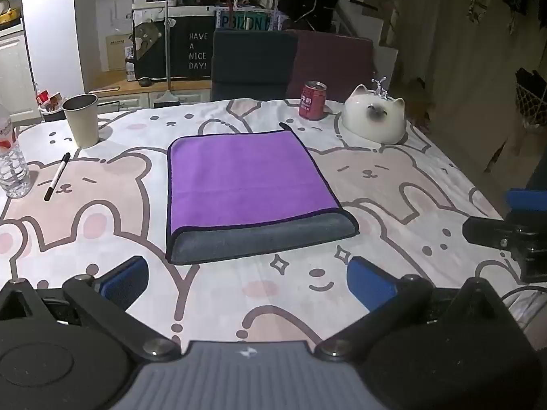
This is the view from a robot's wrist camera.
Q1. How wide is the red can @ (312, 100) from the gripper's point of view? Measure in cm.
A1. 6cm

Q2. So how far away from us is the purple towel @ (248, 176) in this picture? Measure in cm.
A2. 56cm

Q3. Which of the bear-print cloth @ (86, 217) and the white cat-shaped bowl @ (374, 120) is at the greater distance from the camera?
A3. the white cat-shaped bowl

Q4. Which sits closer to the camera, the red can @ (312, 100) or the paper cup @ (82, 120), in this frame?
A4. the paper cup

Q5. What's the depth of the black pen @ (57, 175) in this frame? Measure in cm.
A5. 51cm

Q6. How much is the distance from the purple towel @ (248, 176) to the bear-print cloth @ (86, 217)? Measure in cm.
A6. 30cm

